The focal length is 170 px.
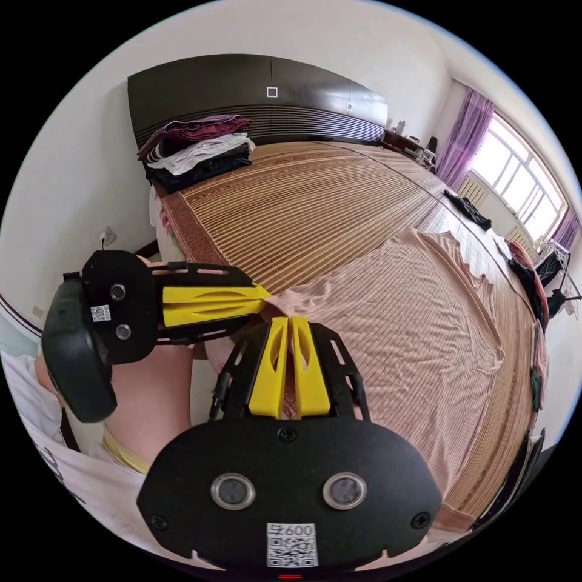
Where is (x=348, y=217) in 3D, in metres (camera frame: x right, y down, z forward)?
(0.148, -0.204, 0.393)

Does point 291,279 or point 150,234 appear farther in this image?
point 150,234

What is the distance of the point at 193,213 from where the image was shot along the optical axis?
1.127 ft

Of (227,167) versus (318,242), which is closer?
(318,242)

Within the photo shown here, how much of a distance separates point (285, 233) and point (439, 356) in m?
0.390

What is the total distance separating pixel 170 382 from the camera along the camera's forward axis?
8.59 inches

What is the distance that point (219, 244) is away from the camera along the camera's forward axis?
12.03 inches

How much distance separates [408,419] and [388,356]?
0.364 ft

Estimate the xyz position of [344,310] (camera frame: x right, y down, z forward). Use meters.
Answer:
(0.085, 0.020, 0.264)

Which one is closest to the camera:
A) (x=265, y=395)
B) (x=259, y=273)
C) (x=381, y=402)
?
(x=265, y=395)

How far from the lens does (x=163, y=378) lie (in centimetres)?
21.1

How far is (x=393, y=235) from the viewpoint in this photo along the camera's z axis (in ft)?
1.248

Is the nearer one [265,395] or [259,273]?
[265,395]

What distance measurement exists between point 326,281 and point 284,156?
2.165ft

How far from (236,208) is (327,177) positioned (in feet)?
1.149

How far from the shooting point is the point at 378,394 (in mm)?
202

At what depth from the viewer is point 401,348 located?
0.238 meters

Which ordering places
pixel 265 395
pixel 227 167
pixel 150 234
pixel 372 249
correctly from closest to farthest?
pixel 265 395 → pixel 372 249 → pixel 227 167 → pixel 150 234

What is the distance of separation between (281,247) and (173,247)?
0.240 metres

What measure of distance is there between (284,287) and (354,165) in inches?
29.28

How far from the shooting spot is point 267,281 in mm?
276

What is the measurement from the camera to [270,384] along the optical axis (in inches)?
2.65

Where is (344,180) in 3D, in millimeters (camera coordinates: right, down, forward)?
(191, -411, 505)
